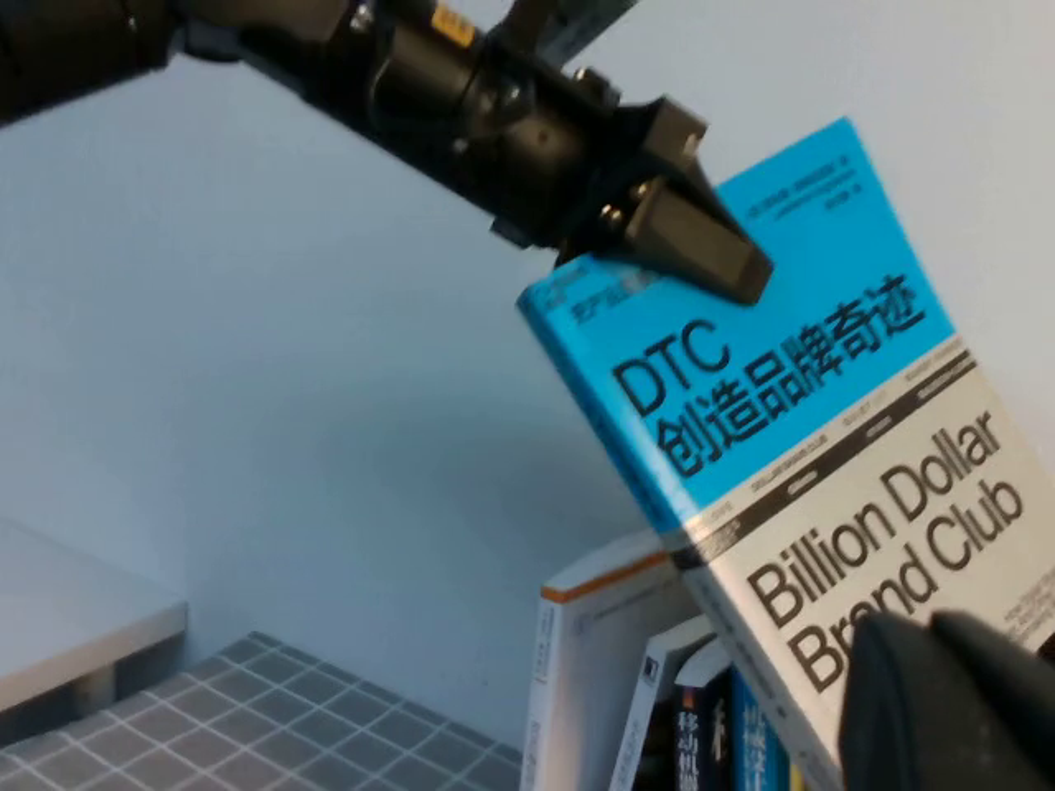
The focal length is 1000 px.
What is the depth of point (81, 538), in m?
1.073
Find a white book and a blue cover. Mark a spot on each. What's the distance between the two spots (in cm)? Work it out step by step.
White book: at (668, 650), depth ≈ 48.1 cm
Blue cover: at (694, 386), depth ≈ 35.8 cm
Offset across the image ≈ 12.3 cm
Depth offset = 48.1 - 35.8 = 12.3 cm
Total distance = √(offset across the image² + depth offset²) = √(12.3² + 12.3²) = 17.4 cm
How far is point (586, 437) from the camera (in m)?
0.731
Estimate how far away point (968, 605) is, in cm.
39.4
